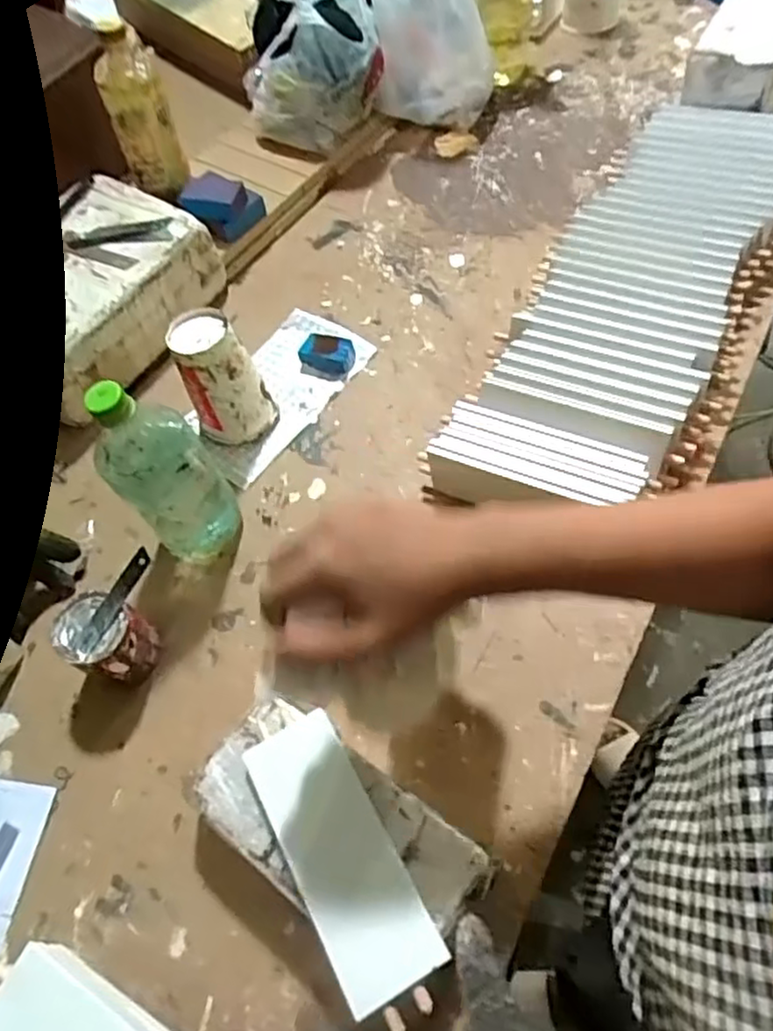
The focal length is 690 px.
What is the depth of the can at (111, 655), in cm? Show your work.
Edges: (56, 618), (157, 662)
Physical size ~ 9.5 cm
Size in pixels = sqrt((157 - 56)**2 + (662 - 618)**2) = 110 px
Depth = focal length * physical size / size in pixels = 690 * 9.5 / 110 = 59.6 cm
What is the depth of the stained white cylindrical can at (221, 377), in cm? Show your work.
Edges: (189, 311), (249, 443)
Physical size ~ 14.7 cm
Size in pixels = sqrt((249 - 189)**2 + (443 - 311)**2) = 145 px
Depth = focal length * physical size / size in pixels = 690 * 14.7 / 145 = 70.0 cm
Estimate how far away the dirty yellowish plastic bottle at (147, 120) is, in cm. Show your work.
Edges: (104, 20), (168, 200)
Physical size ~ 23.0 cm
Size in pixels = sqrt((168 - 104)**2 + (200 - 20)**2) = 191 px
Depth = focal length * physical size / size in pixels = 690 * 23.0 / 191 = 83.1 cm
